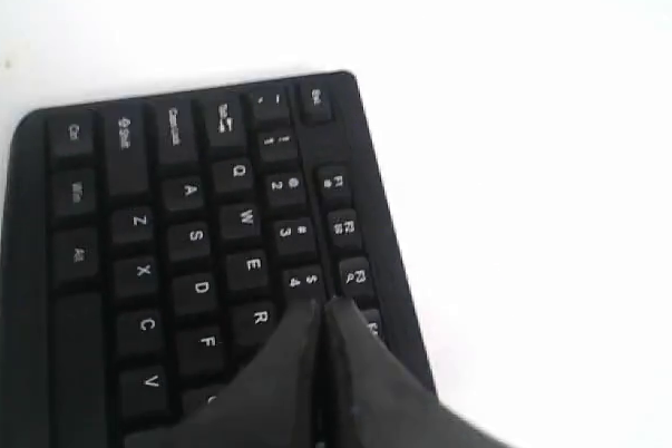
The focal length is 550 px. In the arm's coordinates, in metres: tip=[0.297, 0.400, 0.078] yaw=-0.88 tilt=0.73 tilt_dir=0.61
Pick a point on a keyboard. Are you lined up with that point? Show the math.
Keyboard: at (171, 218)
Where the gripper would land, going straight down: (293, 393)
Error right in the image: about -0.048 m
Error up in the image: about 0.059 m
Image right, in the arm's axes = (cos(yaw), sin(yaw)) = (cos(-0.88), sin(-0.88)) = (0.637, -0.771)
Image up, in the arm's axes = (-sin(yaw), cos(yaw)) = (0.771, 0.637)
Move = error right * image right + error up * image up = -0.048 * (0.637, -0.771) + 0.059 * (0.771, 0.637) = (0.015, 0.075) m
New position = tip + move = (0.297, 0.400) + (0.015, 0.075) = (0.312, 0.475) m
Distance to move = sqrt(0.015^2 + 0.075^2) = 0.076 m
Lined up (within 0.02 m)? 0.076 >= 0.02, so no
